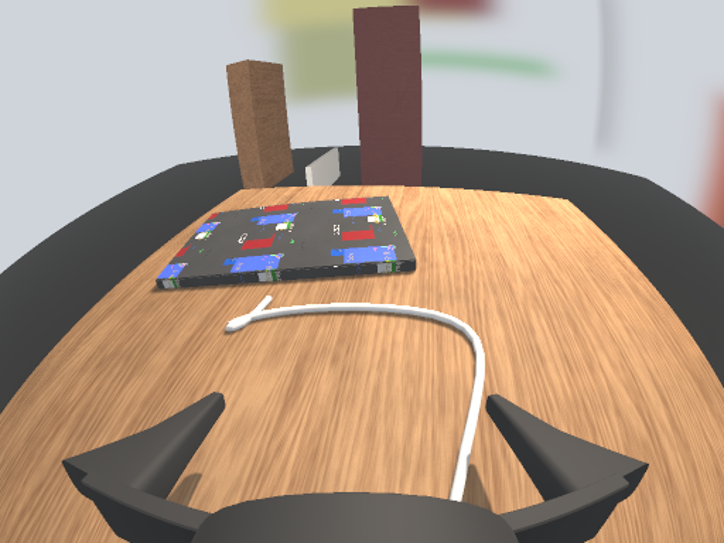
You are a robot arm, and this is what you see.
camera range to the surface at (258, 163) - 244.8 centimetres
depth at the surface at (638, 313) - 16.7 centimetres
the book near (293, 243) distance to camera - 26.2 centimetres
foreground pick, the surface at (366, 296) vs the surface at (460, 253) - the surface at (366, 296)
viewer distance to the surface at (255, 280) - 22.9 centimetres
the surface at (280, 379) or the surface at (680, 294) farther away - the surface at (680, 294)
